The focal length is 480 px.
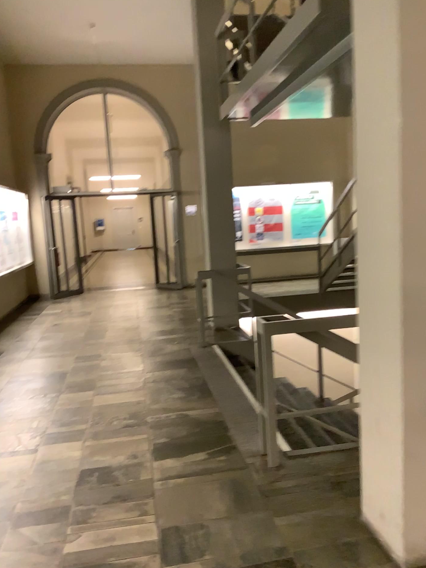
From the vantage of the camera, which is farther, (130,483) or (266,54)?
(266,54)

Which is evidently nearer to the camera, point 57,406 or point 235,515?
point 235,515

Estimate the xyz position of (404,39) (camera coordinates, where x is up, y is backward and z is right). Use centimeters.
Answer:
(94, -183, 74)

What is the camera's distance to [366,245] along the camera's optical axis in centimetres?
206

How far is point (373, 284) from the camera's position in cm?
208

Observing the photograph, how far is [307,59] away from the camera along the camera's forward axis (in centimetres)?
343

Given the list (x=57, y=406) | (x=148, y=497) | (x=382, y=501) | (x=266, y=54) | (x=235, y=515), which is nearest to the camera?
(x=382, y=501)

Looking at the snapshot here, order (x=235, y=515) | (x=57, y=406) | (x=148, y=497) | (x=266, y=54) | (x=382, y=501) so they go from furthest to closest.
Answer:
(x=57, y=406) > (x=266, y=54) > (x=148, y=497) > (x=235, y=515) > (x=382, y=501)

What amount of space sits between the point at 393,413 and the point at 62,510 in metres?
1.80

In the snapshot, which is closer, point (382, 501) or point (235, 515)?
point (382, 501)

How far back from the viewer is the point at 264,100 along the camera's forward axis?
469 centimetres

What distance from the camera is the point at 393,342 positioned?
81.9 inches

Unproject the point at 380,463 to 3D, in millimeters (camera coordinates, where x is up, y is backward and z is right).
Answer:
(-801, -2170, 747)

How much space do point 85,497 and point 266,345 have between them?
4.40ft

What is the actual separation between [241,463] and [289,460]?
0.29 m

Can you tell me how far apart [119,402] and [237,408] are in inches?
40.5

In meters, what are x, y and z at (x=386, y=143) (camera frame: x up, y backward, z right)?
(0.56, -1.92, 0.69)

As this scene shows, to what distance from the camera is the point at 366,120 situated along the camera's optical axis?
1.92 metres

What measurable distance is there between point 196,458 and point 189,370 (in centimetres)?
178

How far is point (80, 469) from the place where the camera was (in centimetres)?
303

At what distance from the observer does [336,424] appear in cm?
380

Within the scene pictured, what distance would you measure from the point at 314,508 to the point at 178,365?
266 centimetres

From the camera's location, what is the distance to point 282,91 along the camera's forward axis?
420 centimetres
